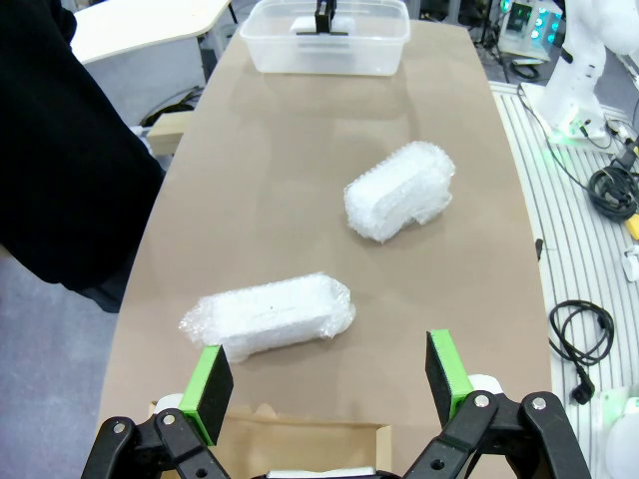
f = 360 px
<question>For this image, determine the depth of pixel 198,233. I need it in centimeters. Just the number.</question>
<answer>51.9</answer>
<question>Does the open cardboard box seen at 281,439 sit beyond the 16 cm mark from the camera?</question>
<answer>yep</answer>
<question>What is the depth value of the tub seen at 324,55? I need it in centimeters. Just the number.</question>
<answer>62.7</answer>
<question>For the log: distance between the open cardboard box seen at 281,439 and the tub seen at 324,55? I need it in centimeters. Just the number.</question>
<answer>64.1</answer>
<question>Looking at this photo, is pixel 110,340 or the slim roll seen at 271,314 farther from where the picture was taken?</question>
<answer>pixel 110,340</answer>
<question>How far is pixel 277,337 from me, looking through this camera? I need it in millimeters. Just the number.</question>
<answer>381</answer>
